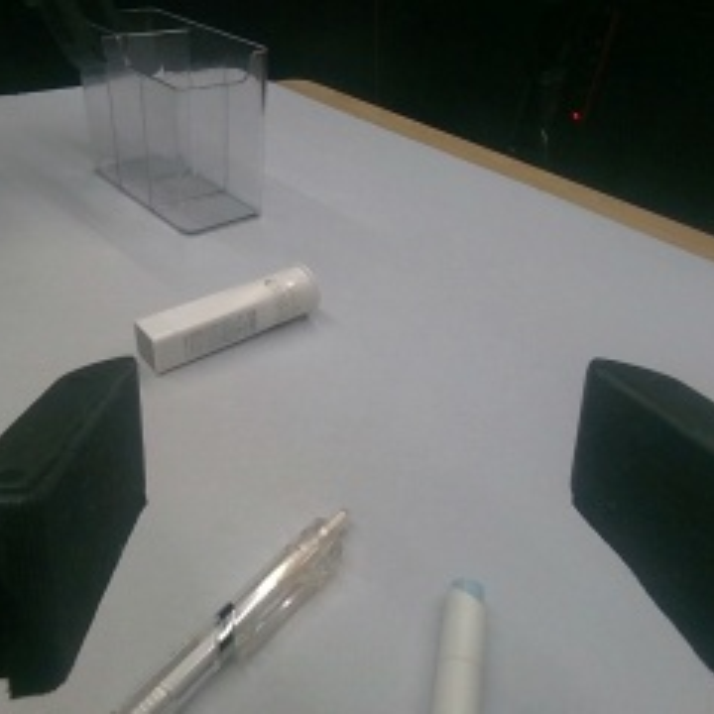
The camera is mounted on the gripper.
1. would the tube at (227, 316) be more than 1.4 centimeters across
Yep.
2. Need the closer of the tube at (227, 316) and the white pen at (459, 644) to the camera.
white pen
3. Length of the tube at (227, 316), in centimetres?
9.2
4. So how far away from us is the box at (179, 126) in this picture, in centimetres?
35.7
